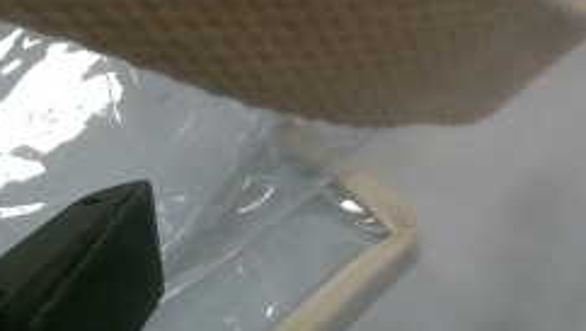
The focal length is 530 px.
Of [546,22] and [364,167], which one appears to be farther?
[364,167]

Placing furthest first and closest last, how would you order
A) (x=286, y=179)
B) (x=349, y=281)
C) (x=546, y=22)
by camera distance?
1. (x=286, y=179)
2. (x=349, y=281)
3. (x=546, y=22)

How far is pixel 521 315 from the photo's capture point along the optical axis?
6.57 inches

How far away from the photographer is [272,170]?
19.5 centimetres

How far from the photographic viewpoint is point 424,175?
21.2 centimetres

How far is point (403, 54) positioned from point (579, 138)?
8.89 inches

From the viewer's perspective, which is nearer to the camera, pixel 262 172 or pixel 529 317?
pixel 529 317

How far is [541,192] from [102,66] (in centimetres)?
19.8

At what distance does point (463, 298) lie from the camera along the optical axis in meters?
0.17

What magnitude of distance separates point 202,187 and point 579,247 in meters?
0.14

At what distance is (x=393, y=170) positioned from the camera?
0.21 m

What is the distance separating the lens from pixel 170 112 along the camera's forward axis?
0.22m

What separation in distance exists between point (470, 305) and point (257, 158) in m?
0.09

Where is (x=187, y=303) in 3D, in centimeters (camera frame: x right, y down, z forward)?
(-3.1, 4.1, 16.1)

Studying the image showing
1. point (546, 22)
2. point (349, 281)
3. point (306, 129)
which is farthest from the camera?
point (306, 129)

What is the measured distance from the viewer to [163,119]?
0.22 meters

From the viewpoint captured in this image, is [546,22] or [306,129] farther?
[306,129]

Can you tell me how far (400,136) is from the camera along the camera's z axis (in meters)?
0.23

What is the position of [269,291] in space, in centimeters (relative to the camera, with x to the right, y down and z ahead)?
(-0.7, 3.9, 16.6)

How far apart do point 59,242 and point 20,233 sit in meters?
0.12

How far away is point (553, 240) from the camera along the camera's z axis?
7.56 inches

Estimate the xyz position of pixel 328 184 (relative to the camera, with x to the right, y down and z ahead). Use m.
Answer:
(0.014, 0.007, 0.195)

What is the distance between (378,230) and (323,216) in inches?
0.80
